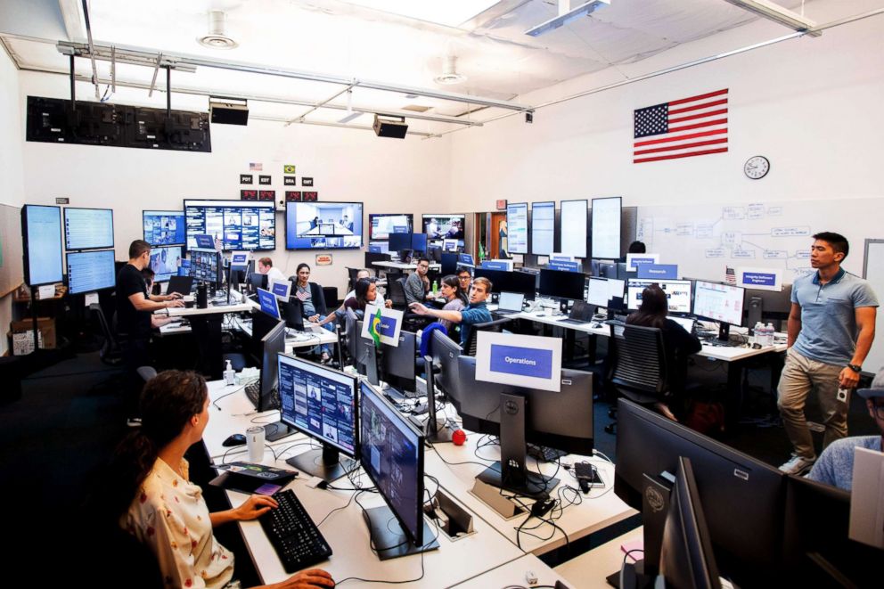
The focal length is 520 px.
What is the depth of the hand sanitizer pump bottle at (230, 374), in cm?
356.1
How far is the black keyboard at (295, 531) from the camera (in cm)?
181.0
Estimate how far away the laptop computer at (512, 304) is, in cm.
685.9
